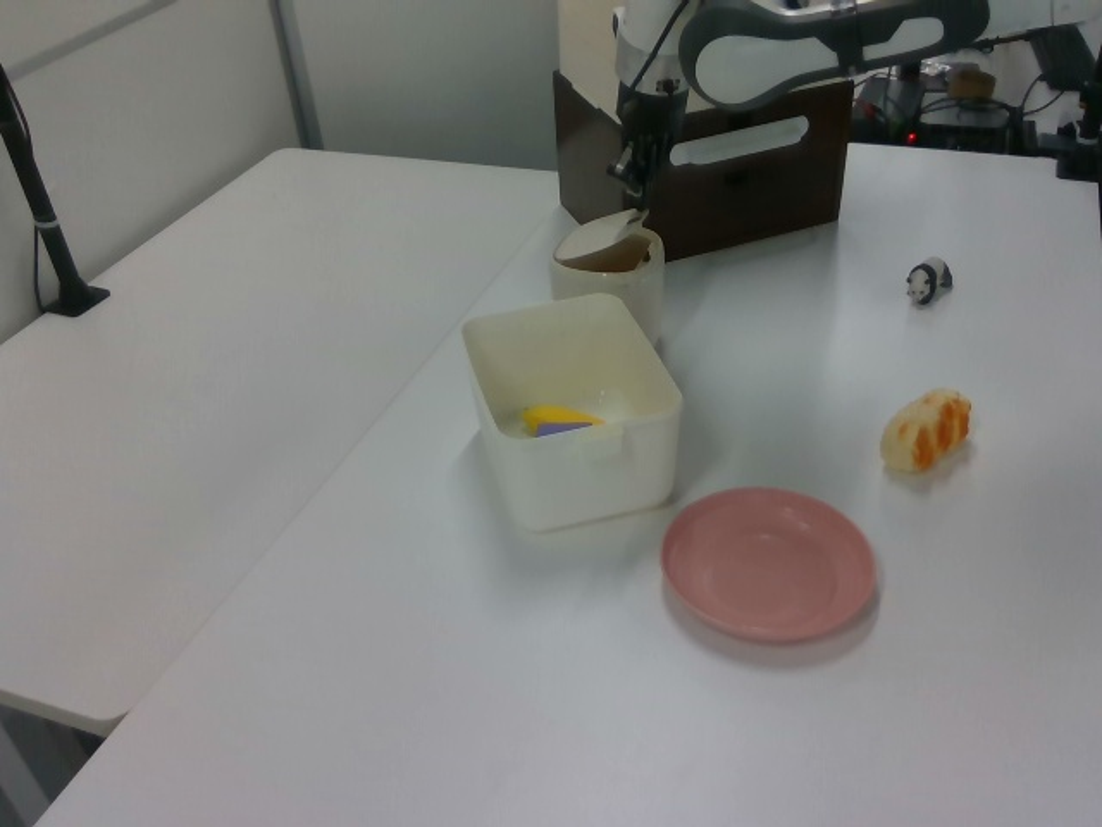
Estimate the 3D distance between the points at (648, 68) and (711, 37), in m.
0.139
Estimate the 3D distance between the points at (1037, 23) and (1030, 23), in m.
0.006
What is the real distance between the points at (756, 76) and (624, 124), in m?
0.228
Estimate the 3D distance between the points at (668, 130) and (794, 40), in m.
0.235
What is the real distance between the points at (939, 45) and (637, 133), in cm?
33.6
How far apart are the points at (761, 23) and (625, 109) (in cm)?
23.0
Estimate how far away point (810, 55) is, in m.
0.916
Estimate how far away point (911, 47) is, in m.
0.896
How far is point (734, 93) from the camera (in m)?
0.950
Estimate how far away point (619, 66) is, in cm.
108.8
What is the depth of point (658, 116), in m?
1.110
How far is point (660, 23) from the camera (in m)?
1.017
